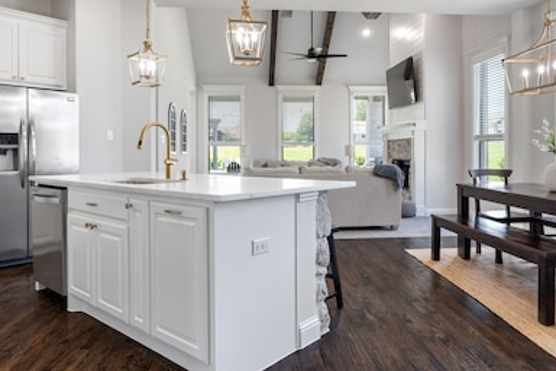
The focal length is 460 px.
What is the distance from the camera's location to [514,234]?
3562 millimetres

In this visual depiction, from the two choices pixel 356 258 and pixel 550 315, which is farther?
pixel 356 258

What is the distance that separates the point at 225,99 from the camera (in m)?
10.7

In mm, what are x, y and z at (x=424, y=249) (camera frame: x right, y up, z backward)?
(1574, -676, -4924)

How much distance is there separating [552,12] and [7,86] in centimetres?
575

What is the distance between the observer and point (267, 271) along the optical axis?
7.87ft

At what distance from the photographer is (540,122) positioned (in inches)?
211

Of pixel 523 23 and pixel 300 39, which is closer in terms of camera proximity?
pixel 523 23

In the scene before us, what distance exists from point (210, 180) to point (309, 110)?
26.9 ft

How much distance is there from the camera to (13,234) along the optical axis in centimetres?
439

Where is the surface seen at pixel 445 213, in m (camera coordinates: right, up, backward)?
(2.61, -0.43, -7.13)

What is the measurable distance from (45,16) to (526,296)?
5259 millimetres

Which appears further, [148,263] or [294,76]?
[294,76]

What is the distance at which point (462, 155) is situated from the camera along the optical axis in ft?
23.8

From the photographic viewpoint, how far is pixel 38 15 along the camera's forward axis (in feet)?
15.7

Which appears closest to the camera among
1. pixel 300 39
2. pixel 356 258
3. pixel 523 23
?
pixel 356 258

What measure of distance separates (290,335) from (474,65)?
5.78m

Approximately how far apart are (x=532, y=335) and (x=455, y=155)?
4908 millimetres

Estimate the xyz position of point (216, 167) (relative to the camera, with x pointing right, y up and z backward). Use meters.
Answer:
(-1.46, 0.46, -10.94)

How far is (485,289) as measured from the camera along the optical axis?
11.7 feet

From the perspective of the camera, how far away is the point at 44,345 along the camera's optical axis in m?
2.74

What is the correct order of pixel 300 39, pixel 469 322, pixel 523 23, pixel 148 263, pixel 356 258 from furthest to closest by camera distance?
pixel 300 39 → pixel 523 23 → pixel 356 258 → pixel 469 322 → pixel 148 263

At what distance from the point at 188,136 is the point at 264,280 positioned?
25.9 feet
